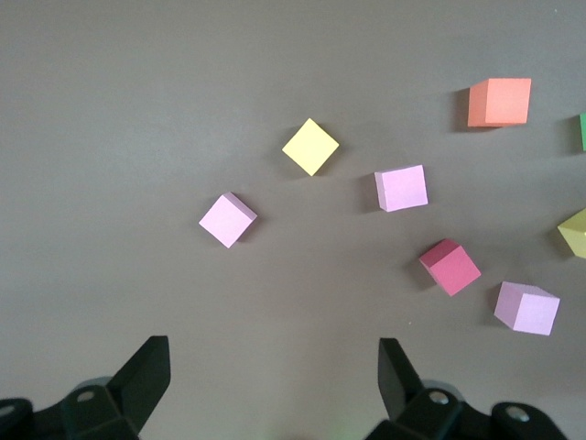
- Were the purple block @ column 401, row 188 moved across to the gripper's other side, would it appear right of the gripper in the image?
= no
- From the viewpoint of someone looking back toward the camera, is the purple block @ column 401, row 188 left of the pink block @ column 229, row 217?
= yes
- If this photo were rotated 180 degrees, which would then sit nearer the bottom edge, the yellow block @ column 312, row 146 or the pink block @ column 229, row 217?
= the yellow block
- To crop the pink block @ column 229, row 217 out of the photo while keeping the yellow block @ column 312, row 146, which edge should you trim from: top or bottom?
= bottom
